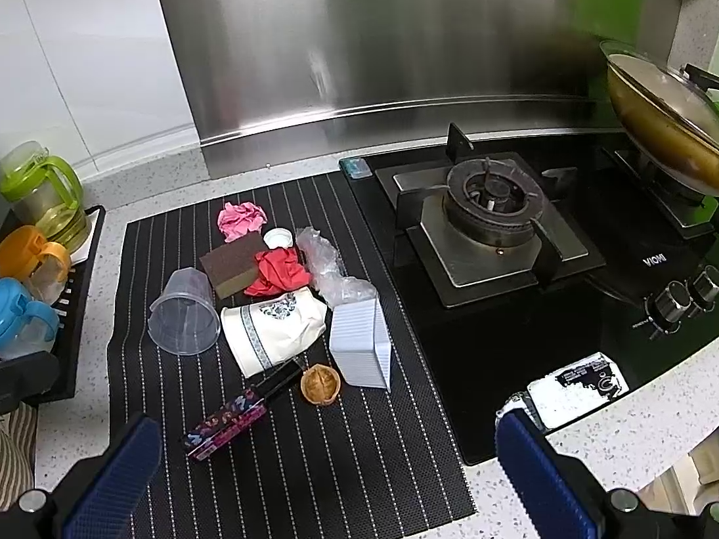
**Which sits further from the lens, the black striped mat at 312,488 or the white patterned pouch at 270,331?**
the white patterned pouch

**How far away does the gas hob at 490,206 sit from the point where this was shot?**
about 16.3 inches

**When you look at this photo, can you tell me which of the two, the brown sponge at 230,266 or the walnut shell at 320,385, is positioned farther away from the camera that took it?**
the brown sponge

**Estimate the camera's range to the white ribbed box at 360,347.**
about 11.5 inches

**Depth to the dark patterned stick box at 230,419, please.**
about 12.4 inches

